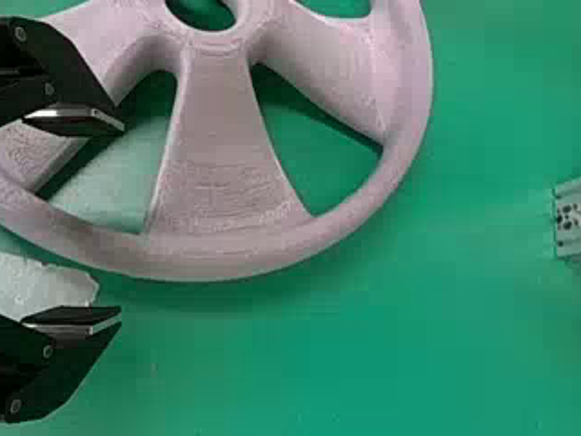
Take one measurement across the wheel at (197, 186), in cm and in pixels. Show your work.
Actual size ≈ 12.3 cm
Opposite edges: (197, 31), (197, 280)
Size in the image = 280 - 31 = 249 px
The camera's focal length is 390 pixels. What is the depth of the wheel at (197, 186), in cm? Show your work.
Depth = focal length * actual size / size in the image = 390 * 12.3 / 249 = 19.3 cm
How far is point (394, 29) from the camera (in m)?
0.259
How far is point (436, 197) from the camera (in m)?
0.285
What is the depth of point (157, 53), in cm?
19.5
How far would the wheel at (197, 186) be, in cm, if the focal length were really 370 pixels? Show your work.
Depth = focal length * actual size / size in the image = 370 * 12.3 / 249 = 18.3 cm
